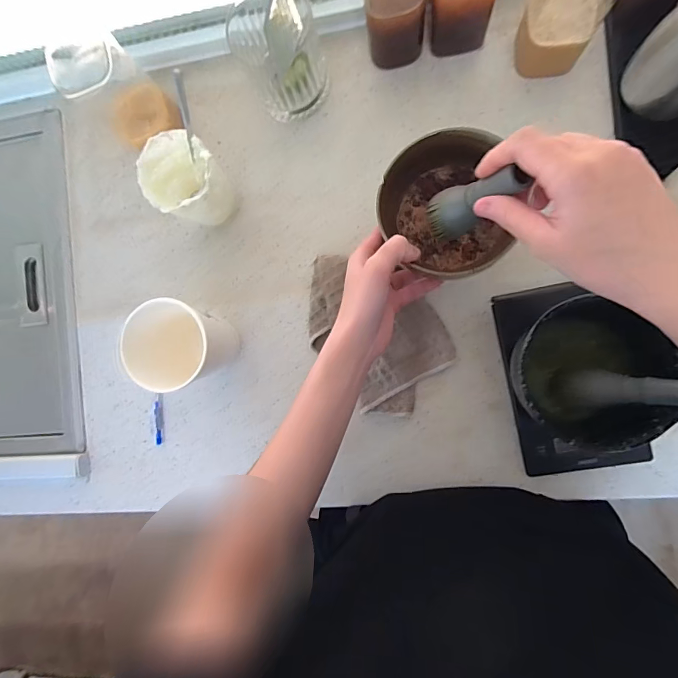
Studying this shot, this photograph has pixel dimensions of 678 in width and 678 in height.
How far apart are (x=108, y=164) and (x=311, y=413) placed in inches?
16.74

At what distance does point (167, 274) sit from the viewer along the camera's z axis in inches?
19.40

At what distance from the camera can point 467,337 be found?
441 millimetres

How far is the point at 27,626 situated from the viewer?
1396 millimetres

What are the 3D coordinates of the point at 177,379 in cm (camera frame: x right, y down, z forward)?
(-16.3, 4.1, 40.3)

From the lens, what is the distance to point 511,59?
17.07 inches

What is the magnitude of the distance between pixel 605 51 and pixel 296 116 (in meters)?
0.330

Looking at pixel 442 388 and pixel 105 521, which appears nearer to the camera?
pixel 442 388

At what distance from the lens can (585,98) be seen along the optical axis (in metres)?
0.422

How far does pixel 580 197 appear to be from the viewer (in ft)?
0.723

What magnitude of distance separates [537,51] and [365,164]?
0.628 ft

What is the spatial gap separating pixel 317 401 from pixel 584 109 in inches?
16.06

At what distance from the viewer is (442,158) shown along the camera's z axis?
1.167ft

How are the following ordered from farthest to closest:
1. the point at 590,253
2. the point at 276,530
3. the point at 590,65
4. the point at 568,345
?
the point at 590,65, the point at 568,345, the point at 276,530, the point at 590,253

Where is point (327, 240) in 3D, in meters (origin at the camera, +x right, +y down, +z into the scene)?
(-0.014, -0.113, 0.464)

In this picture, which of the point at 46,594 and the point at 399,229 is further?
the point at 46,594

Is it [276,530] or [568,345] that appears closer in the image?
[276,530]

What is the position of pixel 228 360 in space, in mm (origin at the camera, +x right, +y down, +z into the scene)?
(-127, 25, 457)

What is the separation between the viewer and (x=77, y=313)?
0.509 metres

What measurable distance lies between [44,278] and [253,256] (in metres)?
0.282

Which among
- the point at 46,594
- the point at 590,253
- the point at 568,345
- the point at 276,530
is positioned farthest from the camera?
the point at 46,594

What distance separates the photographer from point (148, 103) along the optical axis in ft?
1.435

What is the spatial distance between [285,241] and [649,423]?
39.2 centimetres
